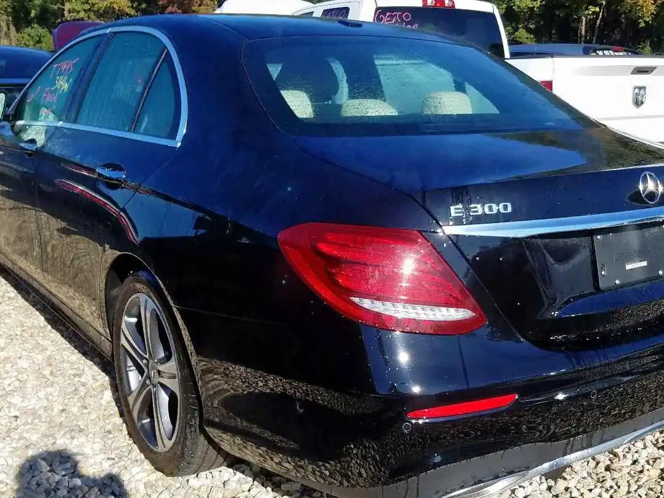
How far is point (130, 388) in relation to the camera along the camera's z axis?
3.27m

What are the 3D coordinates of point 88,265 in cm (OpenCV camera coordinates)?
(-101, 7, 340)

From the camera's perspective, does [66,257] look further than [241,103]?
Yes

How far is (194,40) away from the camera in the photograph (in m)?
3.06

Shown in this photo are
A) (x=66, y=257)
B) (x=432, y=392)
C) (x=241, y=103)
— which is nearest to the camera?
(x=432, y=392)

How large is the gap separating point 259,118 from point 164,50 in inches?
31.7

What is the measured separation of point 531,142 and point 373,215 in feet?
2.44

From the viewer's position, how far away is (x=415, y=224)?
206 centimetres

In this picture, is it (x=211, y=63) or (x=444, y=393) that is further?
(x=211, y=63)

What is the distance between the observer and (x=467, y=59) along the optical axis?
349 centimetres

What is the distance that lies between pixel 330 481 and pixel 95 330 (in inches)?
65.0

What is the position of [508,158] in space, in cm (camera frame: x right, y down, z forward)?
(50, -26, 234)

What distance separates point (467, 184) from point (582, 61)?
472 centimetres

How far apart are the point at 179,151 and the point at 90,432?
140 cm

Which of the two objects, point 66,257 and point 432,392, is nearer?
point 432,392

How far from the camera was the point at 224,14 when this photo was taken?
3360 millimetres

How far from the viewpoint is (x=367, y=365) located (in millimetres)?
2026

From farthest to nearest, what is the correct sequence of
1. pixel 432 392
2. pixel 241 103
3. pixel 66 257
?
pixel 66 257, pixel 241 103, pixel 432 392

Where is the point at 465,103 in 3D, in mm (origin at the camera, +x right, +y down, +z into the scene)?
(486, -530, 3013)

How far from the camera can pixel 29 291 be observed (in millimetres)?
5246

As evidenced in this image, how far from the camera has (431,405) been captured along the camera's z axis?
2.02 meters

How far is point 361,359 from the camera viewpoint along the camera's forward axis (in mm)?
2033

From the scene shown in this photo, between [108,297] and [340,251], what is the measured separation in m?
1.50
